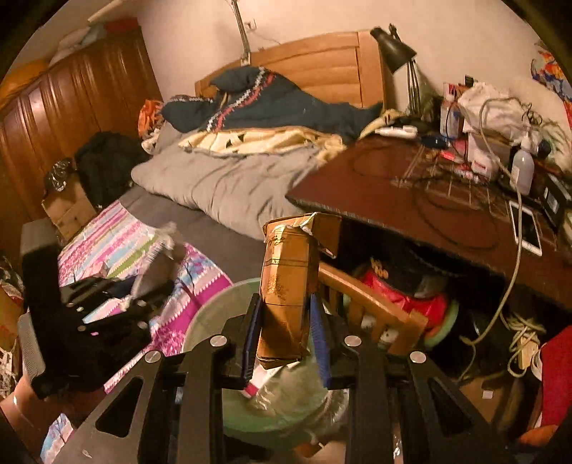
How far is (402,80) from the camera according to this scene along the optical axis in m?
0.665

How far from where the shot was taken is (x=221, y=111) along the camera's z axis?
2.738 ft

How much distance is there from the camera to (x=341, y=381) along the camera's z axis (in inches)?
2.48

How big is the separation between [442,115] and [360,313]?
2.168 feet

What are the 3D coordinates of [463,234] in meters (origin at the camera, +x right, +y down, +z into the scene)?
(0.288, -0.014, 0.272)

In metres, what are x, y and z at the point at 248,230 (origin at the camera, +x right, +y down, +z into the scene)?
(-0.089, -0.030, 0.527)

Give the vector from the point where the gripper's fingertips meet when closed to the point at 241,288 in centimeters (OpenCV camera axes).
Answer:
(-7.7, 4.1, 23.2)

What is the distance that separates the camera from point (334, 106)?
0.693 metres

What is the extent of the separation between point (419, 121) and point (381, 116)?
0.604ft

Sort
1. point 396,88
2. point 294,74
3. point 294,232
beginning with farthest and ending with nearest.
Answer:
point 294,74, point 396,88, point 294,232

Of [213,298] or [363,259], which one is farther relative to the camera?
[363,259]

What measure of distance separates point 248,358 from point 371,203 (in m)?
0.363

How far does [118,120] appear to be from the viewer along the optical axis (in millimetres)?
1496

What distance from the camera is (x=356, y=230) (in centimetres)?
53.6

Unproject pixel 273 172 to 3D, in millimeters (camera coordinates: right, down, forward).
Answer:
(-33, -184, 554)

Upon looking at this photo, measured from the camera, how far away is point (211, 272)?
47.0 centimetres

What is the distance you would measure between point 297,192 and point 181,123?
124.3 cm

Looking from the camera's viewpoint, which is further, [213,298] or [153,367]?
[213,298]

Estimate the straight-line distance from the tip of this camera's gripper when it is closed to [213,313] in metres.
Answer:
0.266

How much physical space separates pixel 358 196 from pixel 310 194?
9.6cm

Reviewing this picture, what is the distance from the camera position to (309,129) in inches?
25.04

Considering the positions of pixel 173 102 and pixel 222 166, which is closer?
pixel 222 166

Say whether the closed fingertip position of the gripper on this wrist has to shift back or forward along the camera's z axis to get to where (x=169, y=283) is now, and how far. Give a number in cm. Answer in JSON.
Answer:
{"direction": "forward", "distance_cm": 6.2}

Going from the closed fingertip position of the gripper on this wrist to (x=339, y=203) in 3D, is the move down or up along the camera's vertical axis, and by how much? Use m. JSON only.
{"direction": "up", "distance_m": 0.108}

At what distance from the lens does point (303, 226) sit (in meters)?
0.123

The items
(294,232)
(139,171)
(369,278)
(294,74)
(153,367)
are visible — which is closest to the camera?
(153,367)

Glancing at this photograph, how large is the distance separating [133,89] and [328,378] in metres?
2.739
